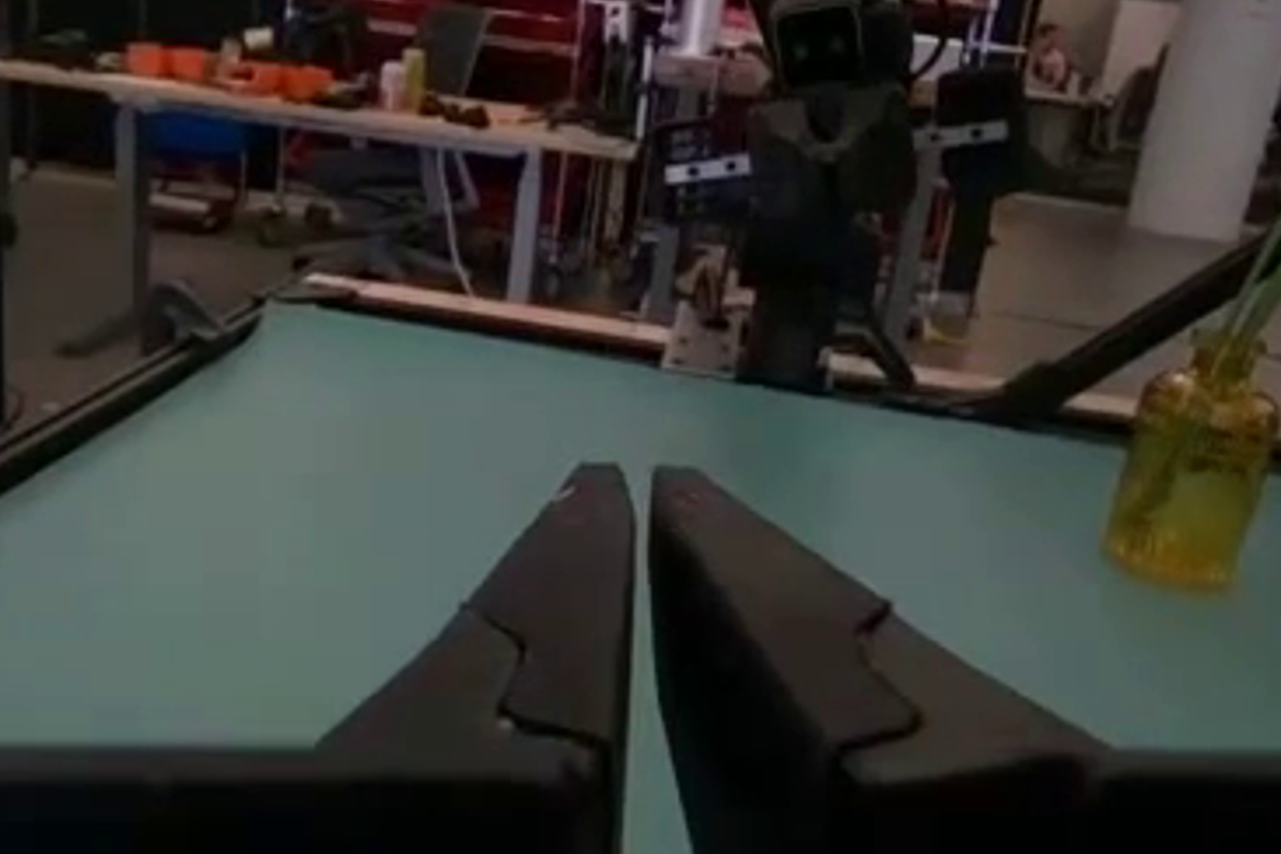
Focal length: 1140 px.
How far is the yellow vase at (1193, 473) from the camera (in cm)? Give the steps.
Actual size ≈ 12.4 cm
Opposite edges: (1165, 583), (1227, 346)
Size in pixels = √((1227 - 1165)² + (583 - 346)²) = 245 px
Distance from the camera = focal length · actual size / size in pixels = 1140 · 12.4 / 245 = 57.7 cm
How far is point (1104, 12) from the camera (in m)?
5.040
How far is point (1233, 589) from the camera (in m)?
0.567
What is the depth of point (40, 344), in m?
3.227
